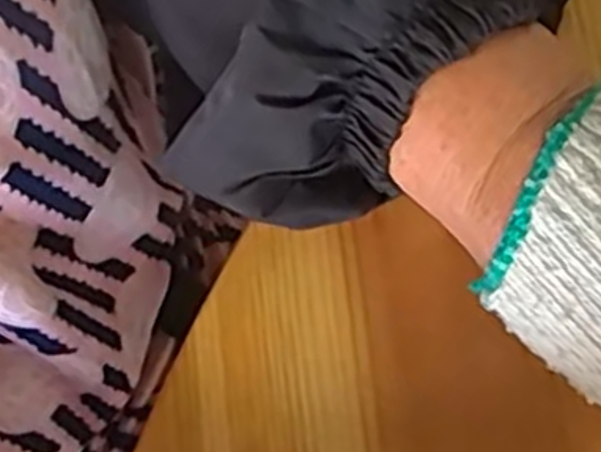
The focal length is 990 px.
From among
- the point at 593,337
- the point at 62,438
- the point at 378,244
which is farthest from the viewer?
the point at 62,438

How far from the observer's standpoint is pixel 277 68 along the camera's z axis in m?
0.250

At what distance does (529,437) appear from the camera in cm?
28.8

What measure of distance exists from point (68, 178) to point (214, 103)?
0.065 metres

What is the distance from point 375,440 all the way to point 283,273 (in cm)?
6.0

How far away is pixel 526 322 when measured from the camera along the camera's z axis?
0.822ft

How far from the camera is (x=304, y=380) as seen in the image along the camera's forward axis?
304 millimetres

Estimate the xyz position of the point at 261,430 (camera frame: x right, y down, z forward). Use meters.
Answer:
(-0.011, 0.062, 0.302)

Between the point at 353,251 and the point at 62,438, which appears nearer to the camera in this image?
the point at 353,251

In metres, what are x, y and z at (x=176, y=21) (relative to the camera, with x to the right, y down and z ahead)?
(-0.036, -0.061, 0.310)

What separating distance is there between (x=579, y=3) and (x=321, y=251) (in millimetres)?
119

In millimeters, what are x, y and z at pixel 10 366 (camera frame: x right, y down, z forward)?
(-92, 46, 332)

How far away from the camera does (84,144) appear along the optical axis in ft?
1.024

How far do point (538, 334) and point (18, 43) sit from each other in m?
0.155

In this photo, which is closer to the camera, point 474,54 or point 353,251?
point 474,54

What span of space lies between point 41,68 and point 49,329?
79 millimetres

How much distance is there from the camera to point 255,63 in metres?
0.250

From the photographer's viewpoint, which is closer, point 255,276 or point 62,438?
point 255,276

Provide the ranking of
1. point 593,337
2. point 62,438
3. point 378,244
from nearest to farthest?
point 593,337
point 378,244
point 62,438

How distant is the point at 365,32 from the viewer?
257 millimetres

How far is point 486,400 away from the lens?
0.293 m

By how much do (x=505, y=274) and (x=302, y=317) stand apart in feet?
0.265

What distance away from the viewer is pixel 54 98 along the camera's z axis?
11.54 inches
